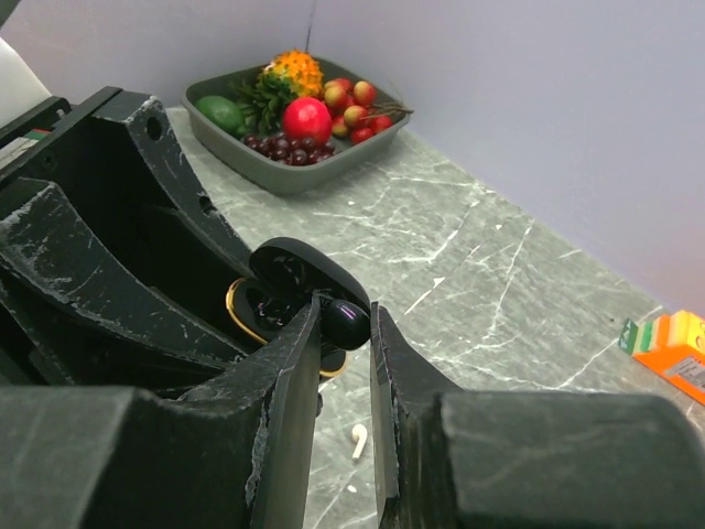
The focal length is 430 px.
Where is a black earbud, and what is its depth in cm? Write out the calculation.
Pixel: (344, 320)
Opposite edges: (335, 345), (355, 304)
Size in the image = sqrt((355 - 335)**2 + (345 - 304)**2) = 46 px
Real size ~ 1.5 cm
Distance = focal length * real size / size in the image = 430 * 1.5 / 46 = 14.0 cm
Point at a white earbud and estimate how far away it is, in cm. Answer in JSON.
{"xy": [360, 441], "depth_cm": 40.7}
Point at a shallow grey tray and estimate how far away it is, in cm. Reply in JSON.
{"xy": [331, 163], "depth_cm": 60.0}
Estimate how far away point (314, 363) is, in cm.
12.0
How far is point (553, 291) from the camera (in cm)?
64.2
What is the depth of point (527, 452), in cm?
3.1
